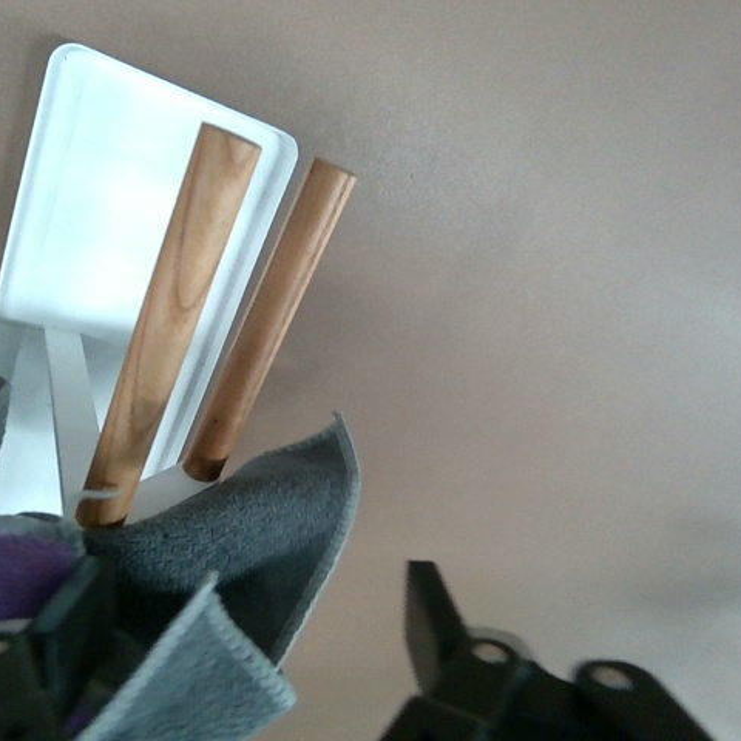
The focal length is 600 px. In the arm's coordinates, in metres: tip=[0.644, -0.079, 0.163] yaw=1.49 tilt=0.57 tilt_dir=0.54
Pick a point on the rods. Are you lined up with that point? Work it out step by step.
Rods: at (179, 292)
Going straight down, the gripper lands at: (221, 503)
Gap right in the picture: about -0.006 m
Gap up in the picture: about 0.080 m
Picture right, in the arm's axes = (cos(yaw), sin(yaw)) = (cos(1.49), sin(1.49)) = (0.081, 0.997)
Picture up, in the arm's axes = (-sin(yaw), cos(yaw)) = (-0.997, 0.081)
Move = gap right * picture right + gap up * picture up = -0.006 * (0.081, 0.997) + 0.080 * (-0.997, 0.081) = (-0.080, 0.000) m
Target = tip + move = (0.644, -0.079) + (-0.080, 0.000) = (0.564, -0.079) m
Distance to move = sqrt((-0.080)^2 + 0.000^2) = 0.080 m
Lined up (within 0.02 m)? 0.080 >= 0.02, so no
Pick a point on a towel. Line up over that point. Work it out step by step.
Towel: at (249, 534)
Going straight down, the gripper lands at: (221, 503)
Gap right in the picture: about 0.007 m
Gap up in the picture: about -0.011 m
Picture right, in the arm's axes = (cos(yaw), sin(yaw)) = (cos(1.49), sin(1.49)) = (0.081, 0.997)
Picture up, in the arm's axes = (-sin(yaw), cos(yaw)) = (-0.997, 0.081)
Move = gap right * picture right + gap up * picture up = 0.007 * (0.081, 0.997) + (-0.011) * (-0.997, 0.081) = (0.012, 0.006) m
Target = tip + move = (0.644, -0.079) + (0.012, 0.006) = (0.656, -0.073) m
Distance to move = sqrt(0.012^2 + 0.006^2) = 0.013 m
Lined up already (within 0.02 m)? 0.013 < 0.02, so yes
